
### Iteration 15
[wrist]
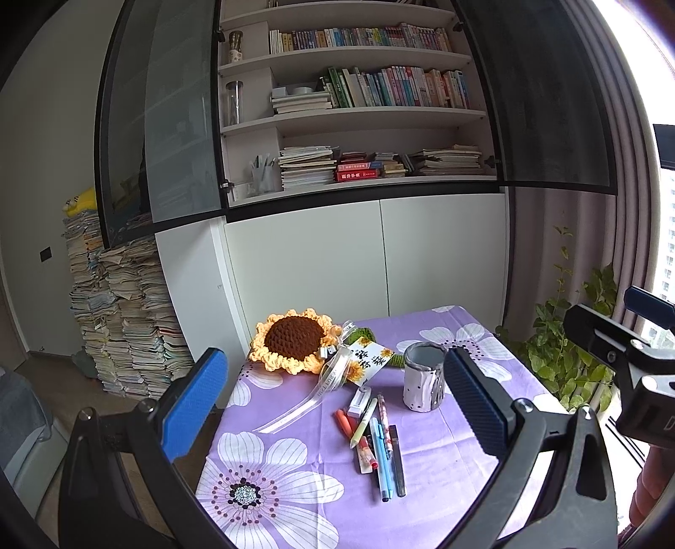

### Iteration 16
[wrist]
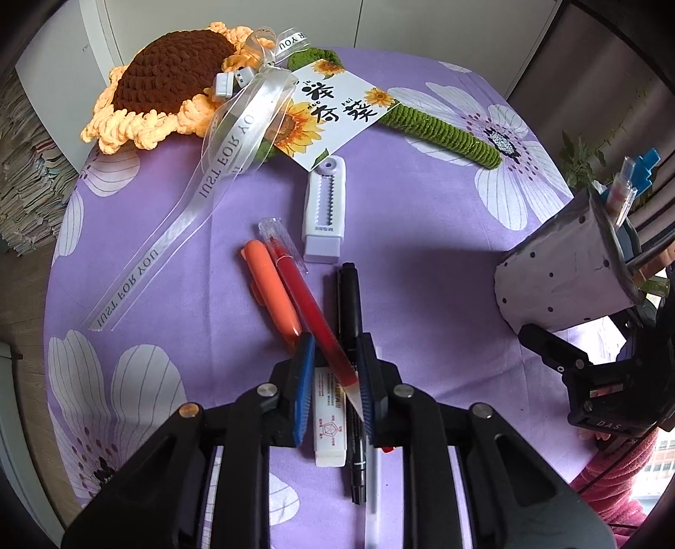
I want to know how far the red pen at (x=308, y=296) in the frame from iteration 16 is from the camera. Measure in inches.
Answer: 5.1
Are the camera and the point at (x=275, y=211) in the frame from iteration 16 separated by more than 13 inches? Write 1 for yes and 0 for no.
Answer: 0
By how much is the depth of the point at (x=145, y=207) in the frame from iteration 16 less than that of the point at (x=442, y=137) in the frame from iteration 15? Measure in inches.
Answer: 35.0
